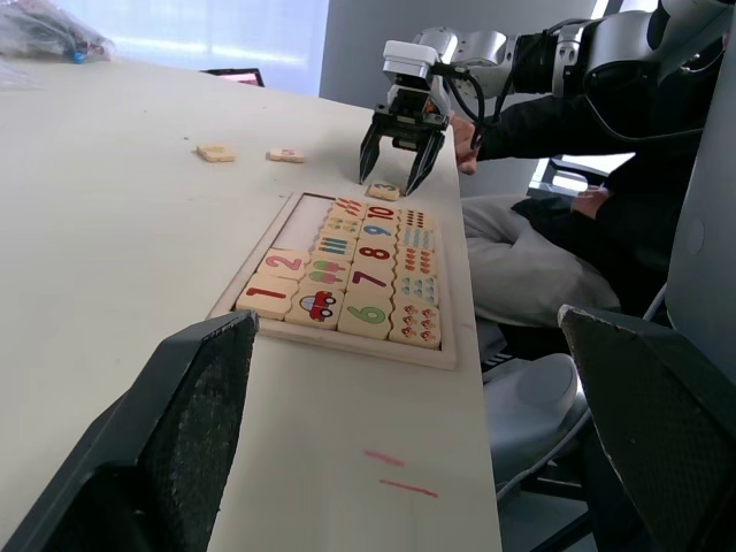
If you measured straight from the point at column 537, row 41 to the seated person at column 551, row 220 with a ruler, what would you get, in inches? 22.8 inches.
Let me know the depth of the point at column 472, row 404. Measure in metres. 0.215 metres.
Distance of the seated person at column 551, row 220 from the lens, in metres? 0.959 metres.
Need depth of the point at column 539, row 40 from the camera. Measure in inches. 17.2 inches.
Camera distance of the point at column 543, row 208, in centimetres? 100.8 centimetres.
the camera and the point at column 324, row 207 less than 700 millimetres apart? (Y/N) Y.
